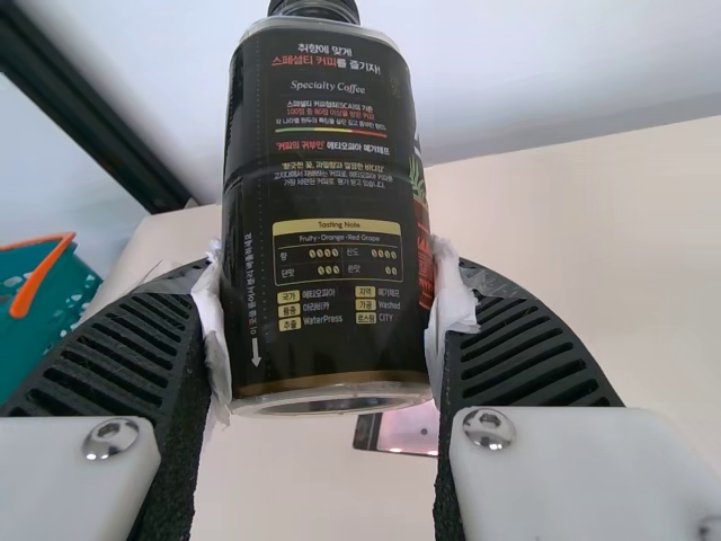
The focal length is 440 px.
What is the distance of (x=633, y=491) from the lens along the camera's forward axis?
0.178 ft

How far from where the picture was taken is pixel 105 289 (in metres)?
0.488

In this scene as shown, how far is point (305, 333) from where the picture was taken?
92 mm

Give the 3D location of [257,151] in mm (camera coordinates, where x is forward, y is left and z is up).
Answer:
(103, 24, 27)

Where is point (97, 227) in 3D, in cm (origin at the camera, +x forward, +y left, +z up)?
(67.0, 40.2, 6.5)

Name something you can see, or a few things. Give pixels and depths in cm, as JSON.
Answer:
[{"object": "bottle", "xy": [321, 203], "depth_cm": 9.9}]

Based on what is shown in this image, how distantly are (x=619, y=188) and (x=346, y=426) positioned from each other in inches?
9.47

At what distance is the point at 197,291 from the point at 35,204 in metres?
0.729

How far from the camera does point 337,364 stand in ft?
0.297

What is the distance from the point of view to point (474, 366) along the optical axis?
0.081 m

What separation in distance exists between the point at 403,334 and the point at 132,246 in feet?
1.643

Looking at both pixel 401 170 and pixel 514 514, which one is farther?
pixel 401 170

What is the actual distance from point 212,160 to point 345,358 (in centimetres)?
47.3

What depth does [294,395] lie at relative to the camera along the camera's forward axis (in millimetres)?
90

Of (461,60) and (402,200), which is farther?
(461,60)

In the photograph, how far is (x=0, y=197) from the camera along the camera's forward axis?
0.668 m

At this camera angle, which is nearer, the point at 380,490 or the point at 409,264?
the point at 409,264

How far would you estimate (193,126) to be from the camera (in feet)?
1.557
